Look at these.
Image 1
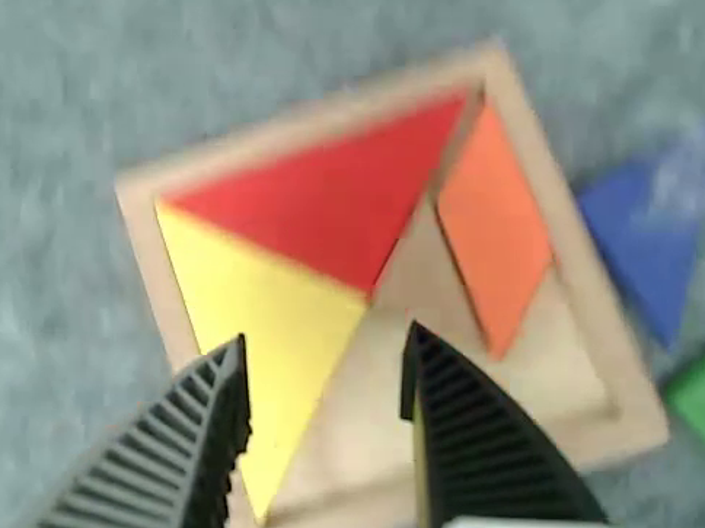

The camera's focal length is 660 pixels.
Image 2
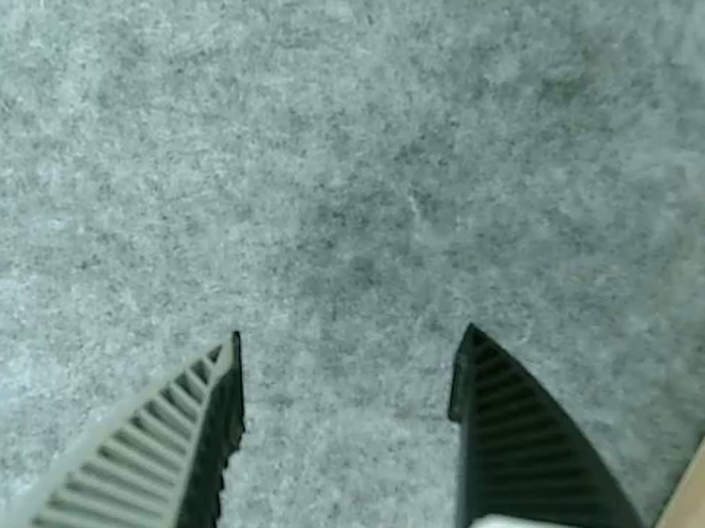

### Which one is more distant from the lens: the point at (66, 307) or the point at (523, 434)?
The point at (66, 307) is further away.

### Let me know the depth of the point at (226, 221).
The camera is 5.6in from the point at (226, 221).

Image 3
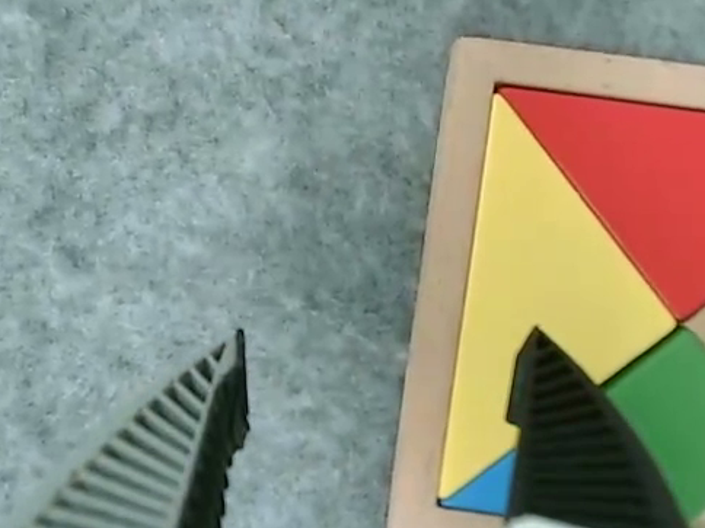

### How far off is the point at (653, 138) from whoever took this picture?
5.9in.

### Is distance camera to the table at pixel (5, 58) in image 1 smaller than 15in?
Yes

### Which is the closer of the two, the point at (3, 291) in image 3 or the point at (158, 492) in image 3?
The point at (158, 492) in image 3 is nearer the lens.

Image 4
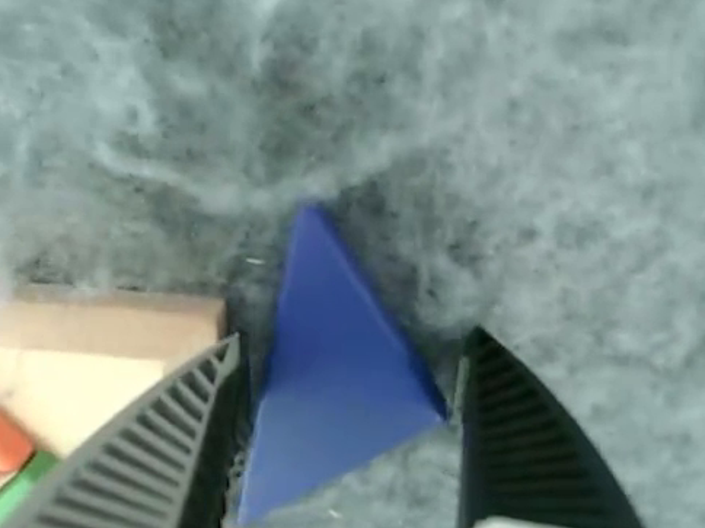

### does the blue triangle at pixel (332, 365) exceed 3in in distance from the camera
Yes

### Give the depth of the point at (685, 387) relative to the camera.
4.6in from the camera.

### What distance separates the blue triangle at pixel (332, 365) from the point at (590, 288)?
Best guess: 1.8in.

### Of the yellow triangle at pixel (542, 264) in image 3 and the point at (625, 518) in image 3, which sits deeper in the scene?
The yellow triangle at pixel (542, 264) in image 3, I'd say.

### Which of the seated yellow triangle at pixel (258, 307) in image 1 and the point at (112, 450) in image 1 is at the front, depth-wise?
It looks like the point at (112, 450) in image 1 is nearer.

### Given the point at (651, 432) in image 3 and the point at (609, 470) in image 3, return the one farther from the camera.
I think the point at (651, 432) in image 3.

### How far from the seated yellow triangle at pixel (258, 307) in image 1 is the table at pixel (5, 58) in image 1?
They're about 4.6in apart.

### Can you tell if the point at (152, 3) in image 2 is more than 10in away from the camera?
No

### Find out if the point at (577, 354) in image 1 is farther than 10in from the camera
No

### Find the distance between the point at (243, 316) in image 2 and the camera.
It's about 5.8in away.

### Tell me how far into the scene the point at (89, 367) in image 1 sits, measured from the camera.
About 7.5in from the camera.

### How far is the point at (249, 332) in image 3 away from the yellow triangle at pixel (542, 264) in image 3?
2.7in or so.

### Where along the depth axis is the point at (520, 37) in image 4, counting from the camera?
3.8in or so.

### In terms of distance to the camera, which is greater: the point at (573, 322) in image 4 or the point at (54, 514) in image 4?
The point at (573, 322) in image 4 is more distant.

